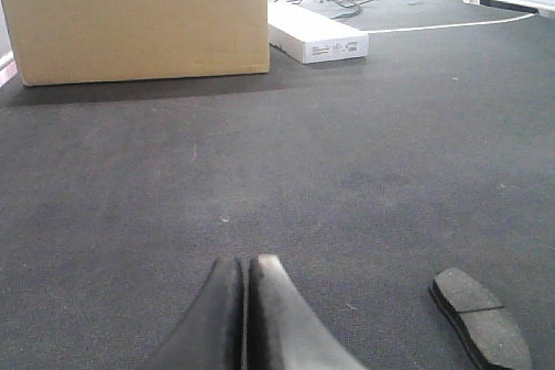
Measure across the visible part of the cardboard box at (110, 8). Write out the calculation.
Real size: about 45.4 cm
Opposite edges: (4, 14), (266, 1)
Size in the image = sqrt((266 - 4)^2 + (14 - 1)^2) = 262 px
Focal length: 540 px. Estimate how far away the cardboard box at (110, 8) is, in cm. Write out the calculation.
Distance from the camera = focal length * real size / size in the image = 540 * 45.4 / 262 = 93.6 cm
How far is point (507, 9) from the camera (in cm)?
164.9
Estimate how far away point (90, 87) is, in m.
0.995
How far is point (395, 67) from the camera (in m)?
1.015
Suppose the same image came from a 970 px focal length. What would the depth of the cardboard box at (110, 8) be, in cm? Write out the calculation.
Distance from the camera = focal length * real size / size in the image = 970 * 45.4 / 262 = 168.1 cm
